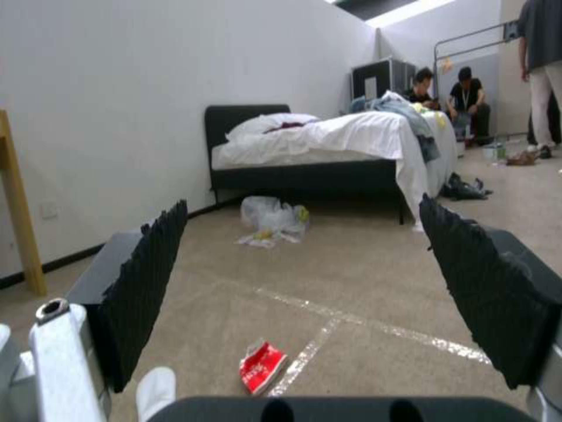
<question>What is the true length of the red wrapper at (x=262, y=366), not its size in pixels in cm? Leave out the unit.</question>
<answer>14.7</answer>
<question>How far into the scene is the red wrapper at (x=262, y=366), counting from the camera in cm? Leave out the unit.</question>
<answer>84.3</answer>
